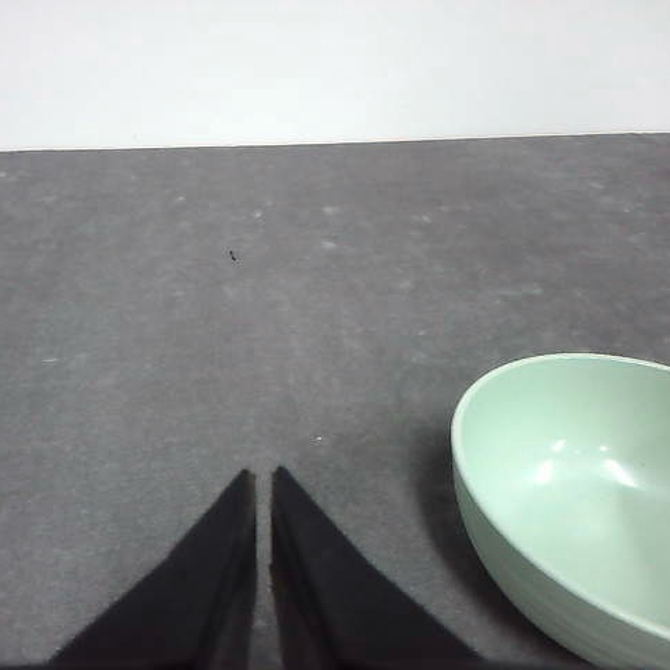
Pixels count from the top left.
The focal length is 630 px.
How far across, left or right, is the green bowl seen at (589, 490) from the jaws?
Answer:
Right: 141 mm
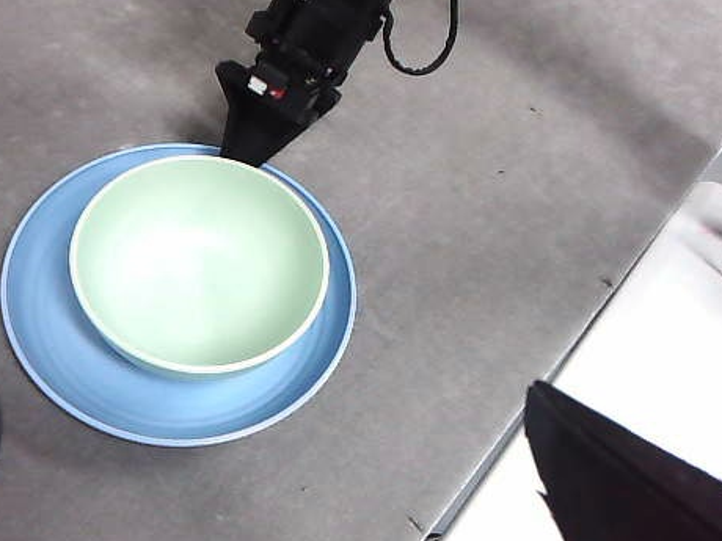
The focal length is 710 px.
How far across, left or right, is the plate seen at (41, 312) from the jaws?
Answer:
Left: 128 mm
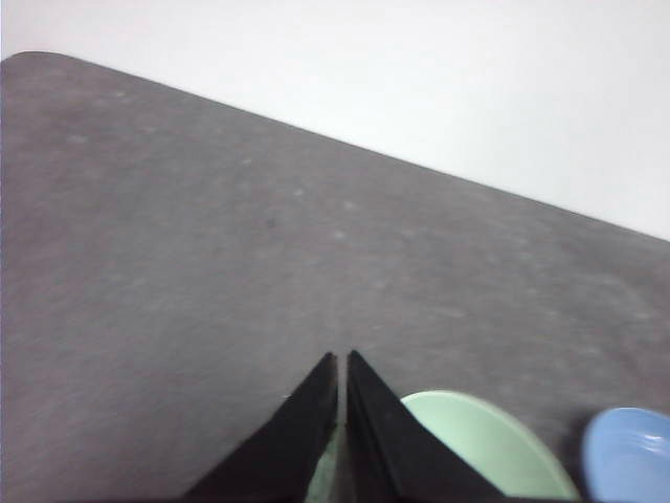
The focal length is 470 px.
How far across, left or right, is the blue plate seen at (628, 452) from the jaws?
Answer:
Right: 243 mm
